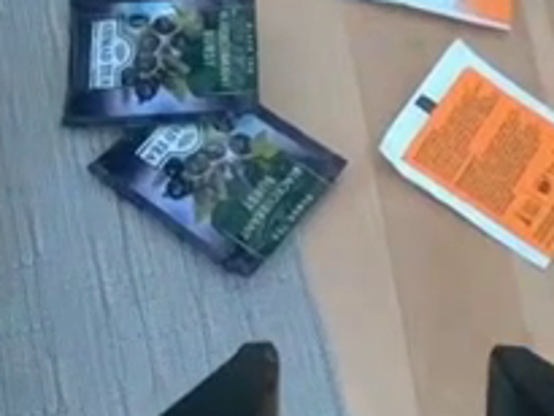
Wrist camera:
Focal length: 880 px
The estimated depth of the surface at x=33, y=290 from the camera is thirty-one centimetres.
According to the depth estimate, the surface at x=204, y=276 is thirty-two centimetres from the camera.
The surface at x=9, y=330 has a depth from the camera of thirty centimetres.
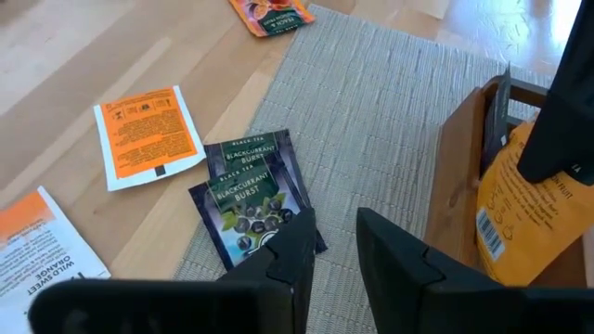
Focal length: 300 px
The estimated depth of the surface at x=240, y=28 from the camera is thirty centimetres.
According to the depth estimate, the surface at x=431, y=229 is twenty-one centimetres from the camera.
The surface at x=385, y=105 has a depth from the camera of twenty-eight centimetres.
